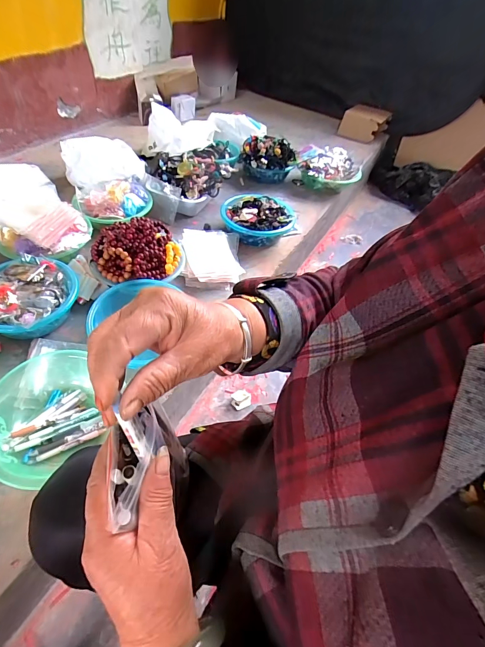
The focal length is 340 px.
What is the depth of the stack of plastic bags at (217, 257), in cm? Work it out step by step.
Edges: (184, 271), (245, 271)
Physical size ≈ 17.3 cm
Apparent size = 245 - 184 = 61 px
Depth = focal length × physical size / apparent size = 340 × 17.3 / 61 = 96.4 cm
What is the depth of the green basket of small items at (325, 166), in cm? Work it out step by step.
Edges: (297, 167), (362, 167)
Physical size ≈ 24.9 cm
Apparent size = 362 - 297 = 65 px
Depth = focal length × physical size / apparent size = 340 × 24.9 / 65 = 130.2 cm
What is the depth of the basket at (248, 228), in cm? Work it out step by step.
Edges: (221, 218), (296, 218)
Physical size ≈ 23.7 cm
Apparent size = 296 - 221 = 75 px
Depth = focal length × physical size / apparent size = 340 × 23.7 / 75 = 107.4 cm
